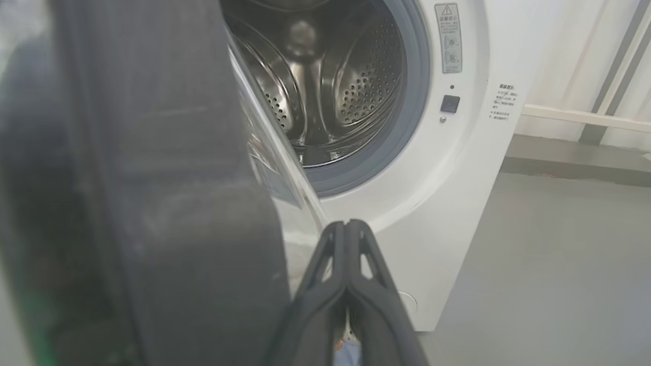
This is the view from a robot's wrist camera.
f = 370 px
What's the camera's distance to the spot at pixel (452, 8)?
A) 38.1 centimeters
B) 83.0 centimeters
A
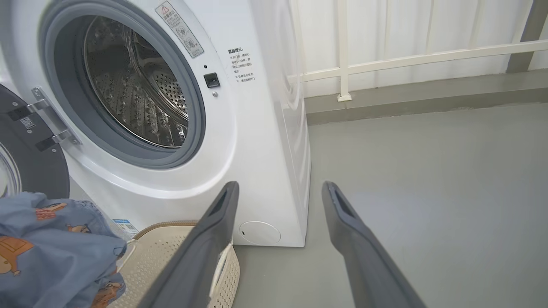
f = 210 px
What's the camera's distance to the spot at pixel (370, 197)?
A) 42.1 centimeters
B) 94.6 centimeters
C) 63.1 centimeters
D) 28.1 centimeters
C
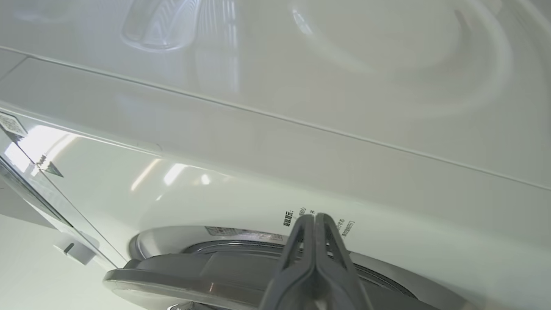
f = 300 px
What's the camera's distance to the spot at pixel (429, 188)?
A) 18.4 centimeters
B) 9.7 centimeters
A
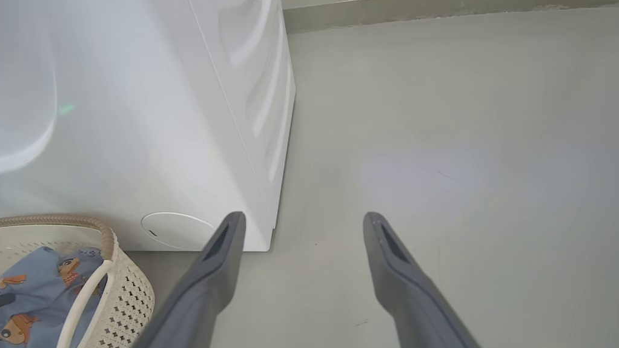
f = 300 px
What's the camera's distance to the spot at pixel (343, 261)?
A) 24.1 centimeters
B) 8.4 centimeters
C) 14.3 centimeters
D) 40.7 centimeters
D
